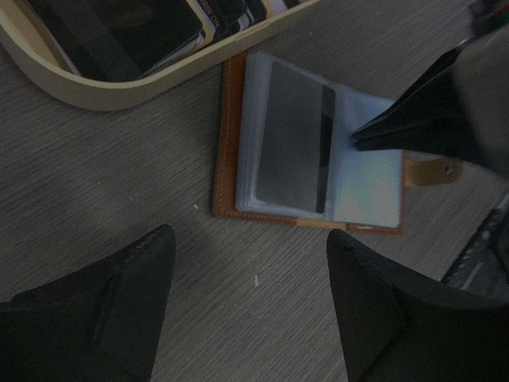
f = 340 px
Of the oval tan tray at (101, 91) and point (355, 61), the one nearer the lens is the oval tan tray at (101, 91).
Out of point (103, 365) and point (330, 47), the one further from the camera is point (330, 47).
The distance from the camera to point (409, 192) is 28 cm.
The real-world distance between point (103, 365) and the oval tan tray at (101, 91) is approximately 10 cm.
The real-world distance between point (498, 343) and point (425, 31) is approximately 33 cm.
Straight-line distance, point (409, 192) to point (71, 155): 24 cm.
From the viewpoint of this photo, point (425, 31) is 31 cm away.
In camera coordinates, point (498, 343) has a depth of 5 cm.
